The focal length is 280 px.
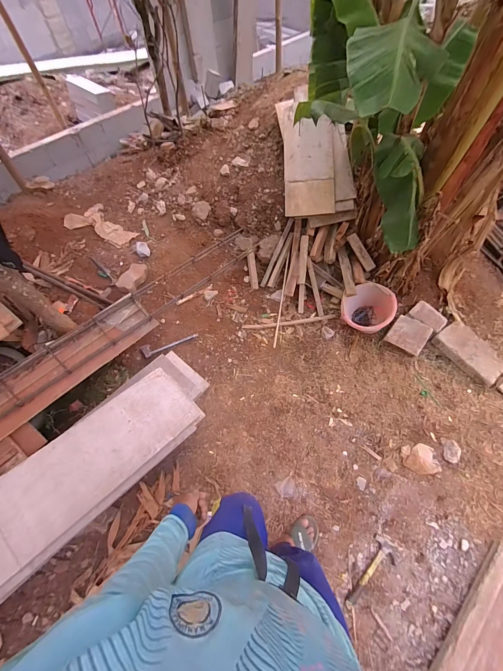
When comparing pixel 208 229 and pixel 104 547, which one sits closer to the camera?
pixel 104 547

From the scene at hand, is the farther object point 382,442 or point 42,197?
point 42,197

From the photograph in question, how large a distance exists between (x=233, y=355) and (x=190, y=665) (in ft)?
5.071

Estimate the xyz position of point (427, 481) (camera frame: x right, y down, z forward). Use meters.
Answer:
(0.830, 0.687, 1.339)

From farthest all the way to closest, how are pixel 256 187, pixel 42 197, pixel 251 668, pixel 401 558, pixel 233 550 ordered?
pixel 42 197 > pixel 256 187 > pixel 401 558 > pixel 233 550 > pixel 251 668

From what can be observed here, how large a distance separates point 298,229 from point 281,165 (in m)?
0.502

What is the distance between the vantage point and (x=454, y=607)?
1.097 metres

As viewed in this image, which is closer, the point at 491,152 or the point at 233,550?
the point at 233,550

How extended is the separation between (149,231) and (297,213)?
3.448 feet

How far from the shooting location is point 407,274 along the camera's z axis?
1388mm

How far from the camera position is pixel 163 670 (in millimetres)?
189

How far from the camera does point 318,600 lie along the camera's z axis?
475 mm

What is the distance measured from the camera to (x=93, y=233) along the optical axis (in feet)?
6.663

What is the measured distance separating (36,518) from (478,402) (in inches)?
81.59

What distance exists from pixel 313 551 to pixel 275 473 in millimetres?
338

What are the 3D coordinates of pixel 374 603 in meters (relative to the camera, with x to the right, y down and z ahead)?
(0.485, 1.053, 1.115)

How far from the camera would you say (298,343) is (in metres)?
1.756

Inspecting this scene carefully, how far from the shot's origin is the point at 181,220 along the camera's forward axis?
208.8 centimetres

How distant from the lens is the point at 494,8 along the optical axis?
82.0cm

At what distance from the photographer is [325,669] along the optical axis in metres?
0.248

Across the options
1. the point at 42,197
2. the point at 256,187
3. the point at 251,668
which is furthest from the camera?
the point at 42,197

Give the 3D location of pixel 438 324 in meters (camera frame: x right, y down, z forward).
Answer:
(1.118, -0.064, 1.695)

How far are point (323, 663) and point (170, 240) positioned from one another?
2118 millimetres
